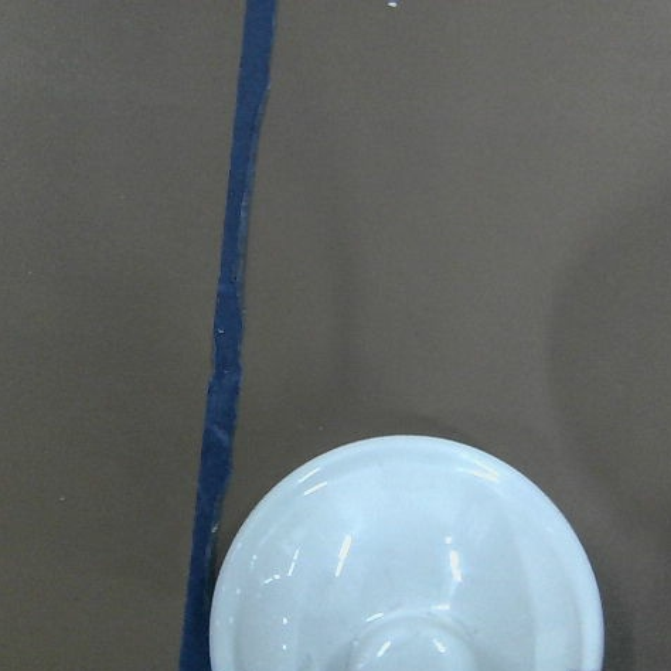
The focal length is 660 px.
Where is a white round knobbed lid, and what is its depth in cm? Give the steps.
Pixel: (406, 558)
Edge pixels: (225, 557), (586, 557)
Apparent size = 586 - 225 = 361 px
True size ≈ 10.1 cm
Distance from the camera = focal length × true size / apparent size = 660 × 10.1 / 361 = 18.5 cm
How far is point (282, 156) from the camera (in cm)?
20.3
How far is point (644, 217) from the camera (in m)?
0.201
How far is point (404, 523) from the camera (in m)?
0.186
